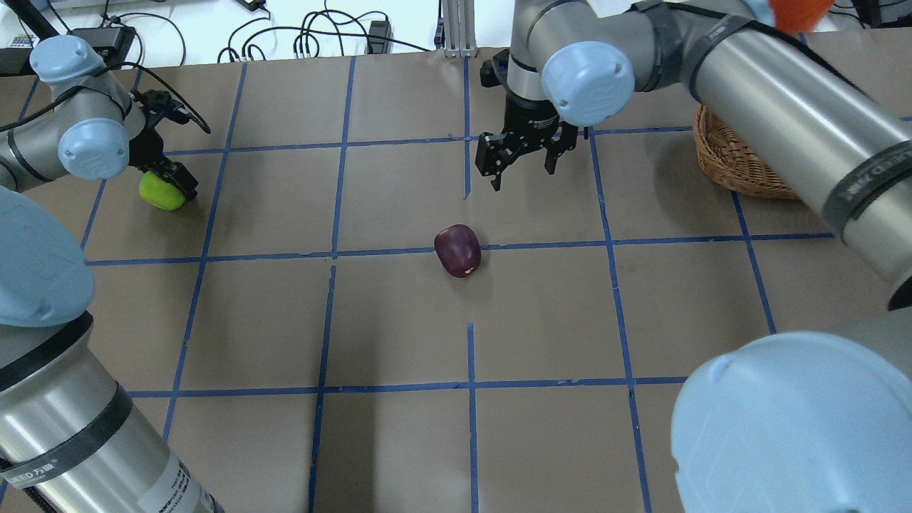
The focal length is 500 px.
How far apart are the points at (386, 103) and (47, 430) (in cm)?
82.0
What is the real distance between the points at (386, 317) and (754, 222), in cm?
65.9
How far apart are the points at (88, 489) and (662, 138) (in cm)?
97.1
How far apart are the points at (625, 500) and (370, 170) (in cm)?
70.3
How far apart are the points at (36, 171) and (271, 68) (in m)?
0.562
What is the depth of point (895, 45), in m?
1.021
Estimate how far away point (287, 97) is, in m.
1.050
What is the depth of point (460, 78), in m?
1.041
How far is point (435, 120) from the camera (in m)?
1.003
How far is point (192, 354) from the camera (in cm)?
83.1
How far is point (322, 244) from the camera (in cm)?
90.4
